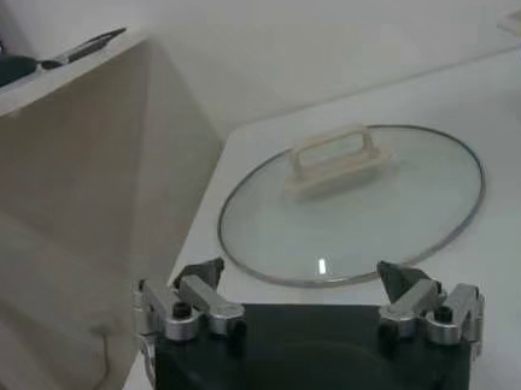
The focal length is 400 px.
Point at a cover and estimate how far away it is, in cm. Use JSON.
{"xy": [381, 205], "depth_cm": 38.7}
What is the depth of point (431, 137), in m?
0.47
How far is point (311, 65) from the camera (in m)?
0.66
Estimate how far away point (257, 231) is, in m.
0.41
